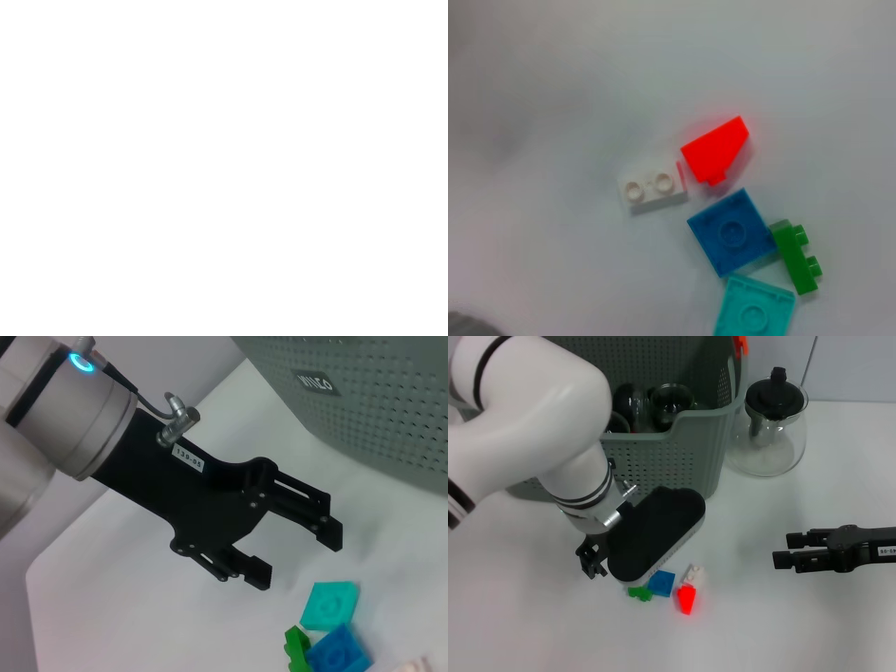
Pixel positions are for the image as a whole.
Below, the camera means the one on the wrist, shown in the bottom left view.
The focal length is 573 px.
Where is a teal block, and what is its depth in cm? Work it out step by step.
Position in the image: (329, 604)
Endpoints: (323, 631), (336, 581)
Apparent size = sqrt((336 - 323)**2 + (631 - 581)**2) = 52 px
Actual size ~ 3.5 cm
Depth = focal length * actual size / apparent size = 573 * 3.5 / 52 = 38.6 cm
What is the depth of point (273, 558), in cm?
46.6
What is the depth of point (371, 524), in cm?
42.3
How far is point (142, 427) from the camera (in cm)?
32.8
